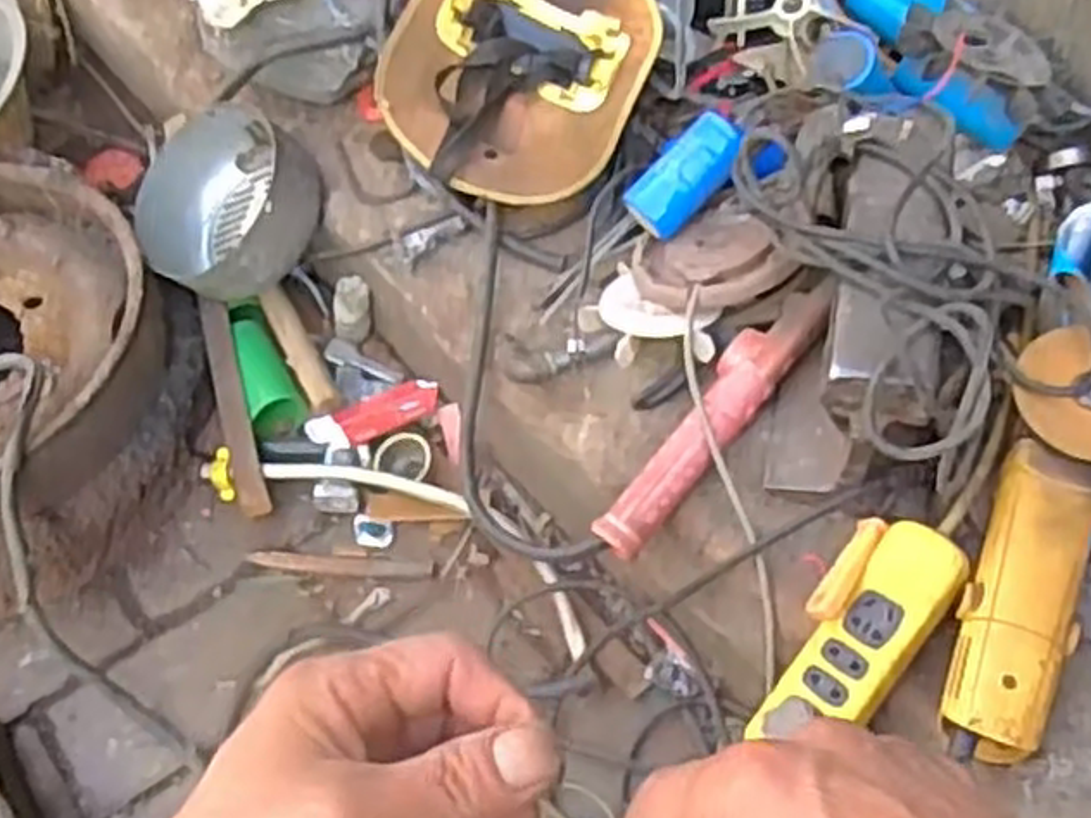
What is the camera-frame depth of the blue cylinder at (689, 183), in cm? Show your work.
Opposite edges: (735, 123), (638, 223)
Physical size across the view: about 11.1 cm
Apparent size = sqrt((735 - 638)^2 + (223 - 123)^2) = 139 px
Focal length: about 1150 px
Distance from the camera = focal length * physical size / apparent size = 1150 * 11.1 / 139 = 91.8 cm
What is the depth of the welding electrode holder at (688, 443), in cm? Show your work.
Opposite edges: (828, 282), (613, 555)
Physical size across the view: about 26.1 cm
Apparent size = sqrt((828 - 613)^2 + (555 - 282)^2) = 347 px
Distance from the camera = focal length * physical size / apparent size = 1150 * 26.1 / 347 = 86.5 cm
